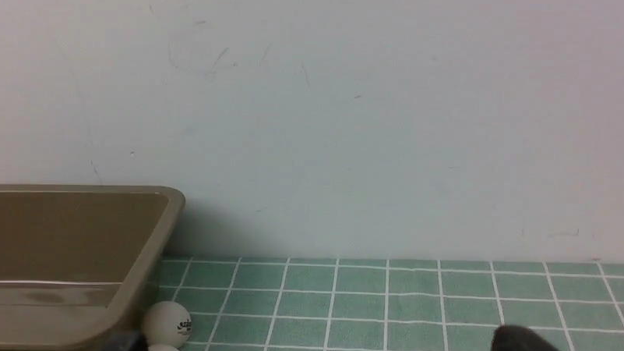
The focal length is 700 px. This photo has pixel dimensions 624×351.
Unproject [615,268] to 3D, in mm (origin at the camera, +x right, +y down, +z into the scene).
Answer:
(266, 82, 627)

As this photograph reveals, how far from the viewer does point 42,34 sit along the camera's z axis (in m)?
0.617

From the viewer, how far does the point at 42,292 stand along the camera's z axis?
637 mm

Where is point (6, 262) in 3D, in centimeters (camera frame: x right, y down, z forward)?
(-29.1, 8.3, 66.7)

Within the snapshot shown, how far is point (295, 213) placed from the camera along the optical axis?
0.656m

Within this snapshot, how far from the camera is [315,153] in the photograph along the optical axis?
62.7 cm

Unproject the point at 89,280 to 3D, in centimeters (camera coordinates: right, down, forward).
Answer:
(-20.7, 9.8, 65.2)

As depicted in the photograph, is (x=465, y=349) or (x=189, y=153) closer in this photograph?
(x=465, y=349)

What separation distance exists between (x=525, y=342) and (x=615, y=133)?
0.534 meters

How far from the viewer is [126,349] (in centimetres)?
10.5

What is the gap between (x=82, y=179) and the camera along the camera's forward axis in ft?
2.219

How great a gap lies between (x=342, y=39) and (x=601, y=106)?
217mm

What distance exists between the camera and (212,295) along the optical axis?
0.617m

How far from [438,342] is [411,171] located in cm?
15.5

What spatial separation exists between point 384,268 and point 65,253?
0.297 metres

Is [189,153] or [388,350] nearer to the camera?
[388,350]

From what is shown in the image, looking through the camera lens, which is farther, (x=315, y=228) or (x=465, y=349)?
(x=315, y=228)

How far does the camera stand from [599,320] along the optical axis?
1.843 feet

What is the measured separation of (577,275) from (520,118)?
0.148 meters

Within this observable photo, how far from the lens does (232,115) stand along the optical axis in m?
0.622

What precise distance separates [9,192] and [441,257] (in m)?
0.399
